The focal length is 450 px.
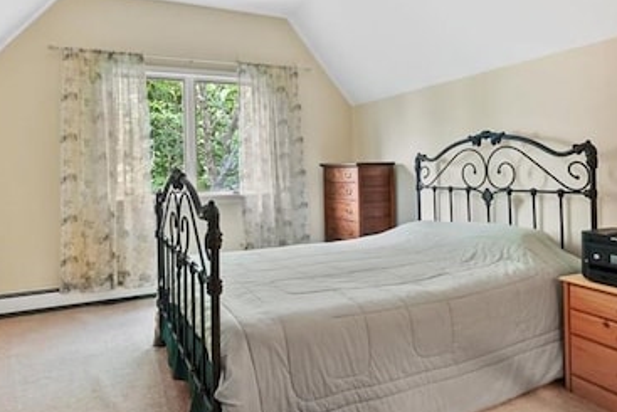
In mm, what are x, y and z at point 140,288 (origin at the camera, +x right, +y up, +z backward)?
(-1559, -745, -4310)

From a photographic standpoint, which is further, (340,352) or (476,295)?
(476,295)

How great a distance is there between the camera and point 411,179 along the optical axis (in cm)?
446

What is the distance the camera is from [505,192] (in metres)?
3.43

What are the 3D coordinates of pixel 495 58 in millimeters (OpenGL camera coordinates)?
(1432, 1142, -3343)

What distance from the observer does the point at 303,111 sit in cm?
499

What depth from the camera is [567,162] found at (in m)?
2.95

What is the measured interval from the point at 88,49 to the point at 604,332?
437 centimetres

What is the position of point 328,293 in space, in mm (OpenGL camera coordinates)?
(98, -406, -2197)

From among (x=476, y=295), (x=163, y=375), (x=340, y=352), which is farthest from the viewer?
(x=163, y=375)

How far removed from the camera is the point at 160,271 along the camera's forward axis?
3.17m

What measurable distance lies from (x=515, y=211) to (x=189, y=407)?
8.42 ft

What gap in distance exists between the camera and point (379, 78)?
454 cm

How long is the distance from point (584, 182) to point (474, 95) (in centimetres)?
114

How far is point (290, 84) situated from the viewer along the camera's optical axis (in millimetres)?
4776

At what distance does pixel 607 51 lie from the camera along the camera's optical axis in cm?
266

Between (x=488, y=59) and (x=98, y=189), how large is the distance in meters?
3.49

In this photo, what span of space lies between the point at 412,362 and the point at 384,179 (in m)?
2.72

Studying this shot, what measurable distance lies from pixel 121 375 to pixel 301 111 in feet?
10.3

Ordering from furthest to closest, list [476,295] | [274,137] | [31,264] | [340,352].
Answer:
[274,137]
[31,264]
[476,295]
[340,352]

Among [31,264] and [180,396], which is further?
[31,264]

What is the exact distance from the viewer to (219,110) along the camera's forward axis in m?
4.67
